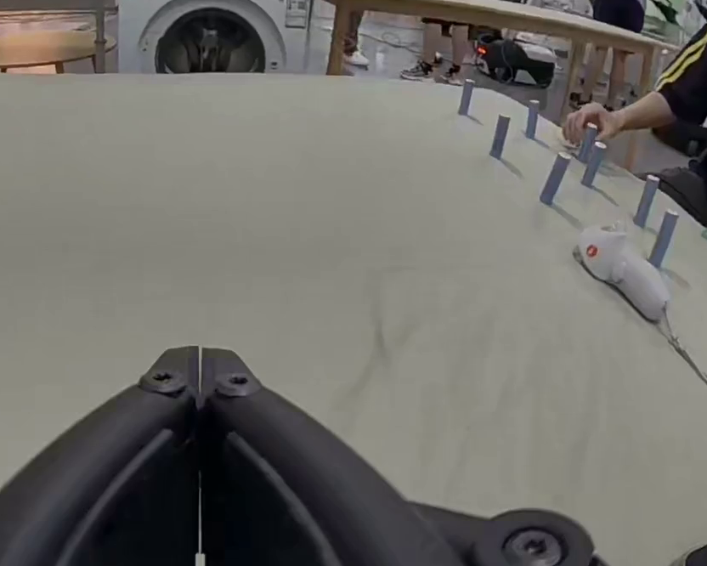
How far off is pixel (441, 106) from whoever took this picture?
0.903 metres

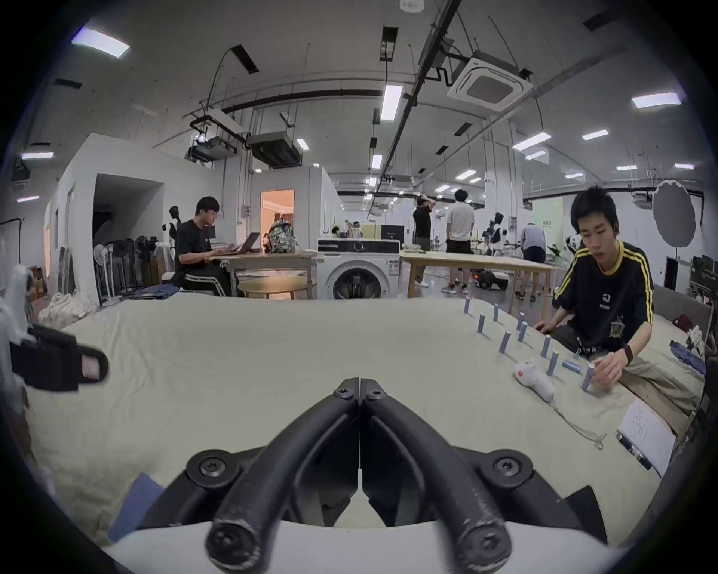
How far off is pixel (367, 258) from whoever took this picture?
1.477 metres

